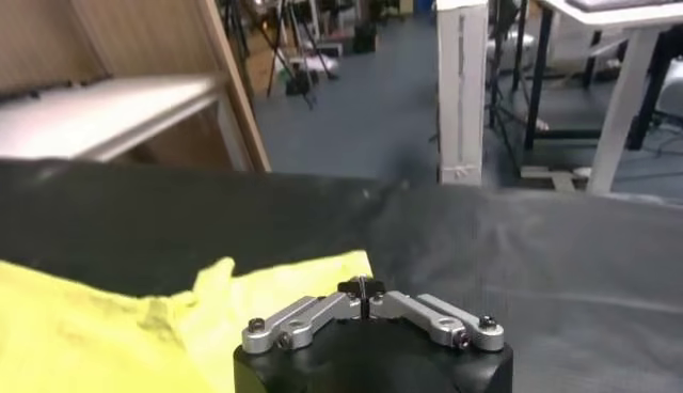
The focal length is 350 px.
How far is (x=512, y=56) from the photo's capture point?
304.8cm

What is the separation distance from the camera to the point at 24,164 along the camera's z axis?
623 mm

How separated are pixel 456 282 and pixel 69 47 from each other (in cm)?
220.3

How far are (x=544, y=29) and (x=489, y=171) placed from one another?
2.269ft

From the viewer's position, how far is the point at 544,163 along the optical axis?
181.7 cm

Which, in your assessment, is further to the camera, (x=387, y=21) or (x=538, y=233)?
(x=387, y=21)

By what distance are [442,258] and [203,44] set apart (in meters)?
1.348

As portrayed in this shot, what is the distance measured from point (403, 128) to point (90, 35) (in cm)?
183.0

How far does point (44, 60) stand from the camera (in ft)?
5.459

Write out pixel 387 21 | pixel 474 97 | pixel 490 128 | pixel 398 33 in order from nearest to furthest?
pixel 474 97 < pixel 490 128 < pixel 398 33 < pixel 387 21

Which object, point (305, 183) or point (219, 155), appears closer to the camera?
point (305, 183)

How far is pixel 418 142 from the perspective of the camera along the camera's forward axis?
2.293 meters

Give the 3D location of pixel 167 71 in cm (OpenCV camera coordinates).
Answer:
(-69.8, -51.9, 138.1)

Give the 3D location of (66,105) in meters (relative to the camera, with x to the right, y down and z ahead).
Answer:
(-0.814, -0.285, 1.023)

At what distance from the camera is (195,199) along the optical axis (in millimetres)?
425

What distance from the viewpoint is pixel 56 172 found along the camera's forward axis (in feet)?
1.867

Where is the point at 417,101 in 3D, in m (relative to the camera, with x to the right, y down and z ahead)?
(0.613, -0.821, 2.879)

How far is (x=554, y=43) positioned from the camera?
2.920 metres

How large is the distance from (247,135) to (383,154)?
1261 mm

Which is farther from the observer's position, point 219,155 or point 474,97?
point 219,155

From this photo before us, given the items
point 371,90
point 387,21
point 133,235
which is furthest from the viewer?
point 387,21

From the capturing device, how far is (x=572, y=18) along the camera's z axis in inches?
36.57

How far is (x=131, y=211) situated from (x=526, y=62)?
3270mm
